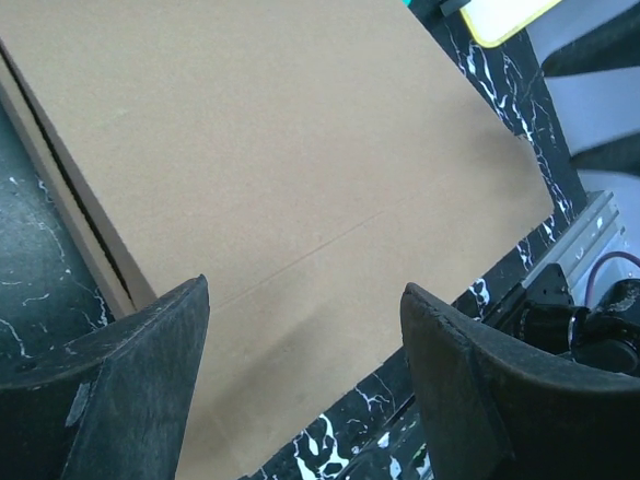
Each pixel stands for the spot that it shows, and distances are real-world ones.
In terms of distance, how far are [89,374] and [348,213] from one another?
6.07 inches

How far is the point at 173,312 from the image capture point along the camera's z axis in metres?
0.11

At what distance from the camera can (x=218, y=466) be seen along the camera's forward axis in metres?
0.15

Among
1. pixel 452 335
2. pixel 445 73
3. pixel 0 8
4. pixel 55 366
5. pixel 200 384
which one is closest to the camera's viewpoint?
pixel 55 366

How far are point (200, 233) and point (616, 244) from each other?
26.62 inches

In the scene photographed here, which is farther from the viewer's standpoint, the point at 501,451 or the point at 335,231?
the point at 335,231

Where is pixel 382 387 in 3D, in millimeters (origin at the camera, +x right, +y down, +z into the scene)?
(54, 128, 374)

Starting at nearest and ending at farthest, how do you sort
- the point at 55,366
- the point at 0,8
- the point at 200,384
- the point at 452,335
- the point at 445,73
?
the point at 55,366 < the point at 452,335 < the point at 200,384 < the point at 0,8 < the point at 445,73

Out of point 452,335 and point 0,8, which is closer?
point 452,335

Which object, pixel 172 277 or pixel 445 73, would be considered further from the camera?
pixel 445 73

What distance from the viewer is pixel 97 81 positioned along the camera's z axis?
186 millimetres

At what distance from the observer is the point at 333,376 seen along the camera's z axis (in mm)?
183

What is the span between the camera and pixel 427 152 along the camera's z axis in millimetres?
250

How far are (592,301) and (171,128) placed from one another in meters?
0.61

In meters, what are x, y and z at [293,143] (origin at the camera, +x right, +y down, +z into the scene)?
(-0.013, -0.048, 0.213)

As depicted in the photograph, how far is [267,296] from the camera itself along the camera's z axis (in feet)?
0.58

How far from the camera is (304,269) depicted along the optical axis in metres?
0.19

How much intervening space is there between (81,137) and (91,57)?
0.143 feet

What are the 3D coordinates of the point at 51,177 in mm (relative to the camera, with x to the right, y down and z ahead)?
(-126, -29, 196)

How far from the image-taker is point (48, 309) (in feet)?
0.79

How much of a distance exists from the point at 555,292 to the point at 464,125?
348mm

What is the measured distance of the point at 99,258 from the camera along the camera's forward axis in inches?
7.75

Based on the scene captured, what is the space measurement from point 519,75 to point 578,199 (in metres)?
0.19
